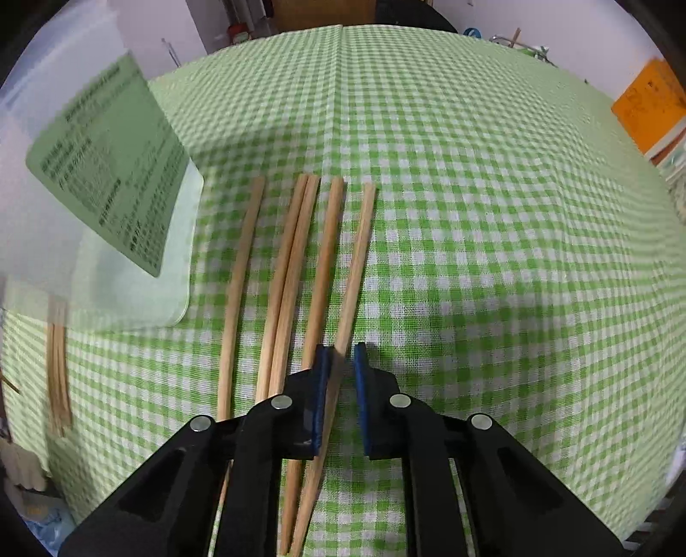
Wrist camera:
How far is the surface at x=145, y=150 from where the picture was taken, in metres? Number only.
0.126
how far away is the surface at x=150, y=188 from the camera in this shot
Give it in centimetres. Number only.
13.7
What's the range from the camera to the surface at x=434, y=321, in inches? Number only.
6.2
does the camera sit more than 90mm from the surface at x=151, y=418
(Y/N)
Y
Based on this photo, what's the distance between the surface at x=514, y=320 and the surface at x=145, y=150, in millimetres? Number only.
279
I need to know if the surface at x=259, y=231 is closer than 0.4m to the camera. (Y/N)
Y
